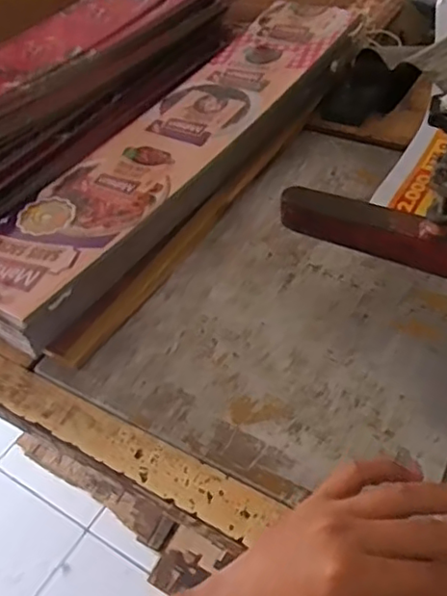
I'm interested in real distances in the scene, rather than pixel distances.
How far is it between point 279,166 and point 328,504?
16.01 inches

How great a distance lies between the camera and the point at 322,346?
483mm

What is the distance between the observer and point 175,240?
22.82 inches

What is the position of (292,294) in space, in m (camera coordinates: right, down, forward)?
(0.060, -0.004, 0.529)

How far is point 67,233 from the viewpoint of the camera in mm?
547

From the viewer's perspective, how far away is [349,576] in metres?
0.297

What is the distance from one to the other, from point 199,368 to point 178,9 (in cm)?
48.3

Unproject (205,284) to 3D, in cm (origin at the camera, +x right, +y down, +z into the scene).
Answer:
(-1.6, -1.2, 54.7)

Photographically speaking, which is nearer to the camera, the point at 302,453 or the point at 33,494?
the point at 302,453

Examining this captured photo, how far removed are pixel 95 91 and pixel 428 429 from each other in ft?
1.638

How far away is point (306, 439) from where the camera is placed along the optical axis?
43.0 cm

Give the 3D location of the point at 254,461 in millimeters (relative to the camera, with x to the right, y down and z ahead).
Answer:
(22, 112, 425)

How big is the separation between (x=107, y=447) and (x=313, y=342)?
0.575 ft

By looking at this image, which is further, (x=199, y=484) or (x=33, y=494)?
(x=33, y=494)

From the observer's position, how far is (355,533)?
316 millimetres

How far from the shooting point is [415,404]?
43.5 centimetres

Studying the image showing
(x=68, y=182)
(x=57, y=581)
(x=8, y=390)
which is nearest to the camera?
(x=8, y=390)

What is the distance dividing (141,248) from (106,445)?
7.16 inches

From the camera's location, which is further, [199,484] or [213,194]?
[213,194]

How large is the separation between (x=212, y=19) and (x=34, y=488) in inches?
42.99

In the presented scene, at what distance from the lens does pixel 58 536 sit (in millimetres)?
1344

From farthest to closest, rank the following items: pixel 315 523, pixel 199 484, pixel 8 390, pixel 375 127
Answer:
pixel 375 127, pixel 8 390, pixel 199 484, pixel 315 523

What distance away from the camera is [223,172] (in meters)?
0.621
